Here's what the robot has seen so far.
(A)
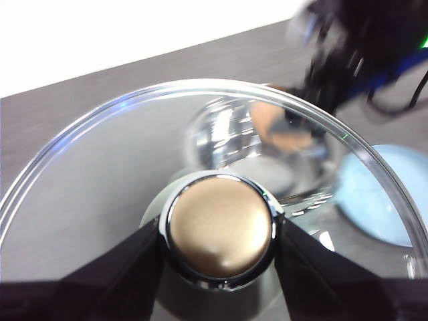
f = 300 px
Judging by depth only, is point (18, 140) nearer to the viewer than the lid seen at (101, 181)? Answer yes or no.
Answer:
No
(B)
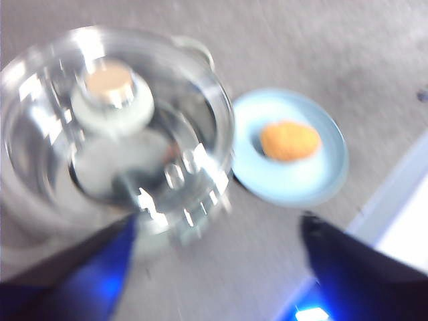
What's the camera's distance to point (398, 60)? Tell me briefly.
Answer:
25.2 inches from the camera.
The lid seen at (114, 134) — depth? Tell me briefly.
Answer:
Around 11.1 inches.
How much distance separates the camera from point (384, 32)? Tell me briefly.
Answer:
Somewhere near 26.5 inches.
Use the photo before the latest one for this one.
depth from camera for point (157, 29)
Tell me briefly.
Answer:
I'd estimate 32.0 inches.
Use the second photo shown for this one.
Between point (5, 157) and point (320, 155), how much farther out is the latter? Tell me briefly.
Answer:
by 8.4 inches
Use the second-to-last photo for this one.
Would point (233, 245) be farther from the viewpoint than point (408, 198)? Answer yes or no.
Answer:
No
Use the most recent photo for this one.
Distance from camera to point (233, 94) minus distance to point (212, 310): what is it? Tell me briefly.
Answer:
That's about 6.2 inches.
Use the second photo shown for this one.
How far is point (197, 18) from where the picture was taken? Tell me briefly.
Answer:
I'd say 23.6 inches.
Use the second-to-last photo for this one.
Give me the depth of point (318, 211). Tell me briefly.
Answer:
Looks like 16.3 inches.
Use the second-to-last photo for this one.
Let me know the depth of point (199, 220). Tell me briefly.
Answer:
4.1 inches from the camera.
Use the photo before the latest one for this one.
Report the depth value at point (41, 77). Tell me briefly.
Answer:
Estimated at 30.2 inches.
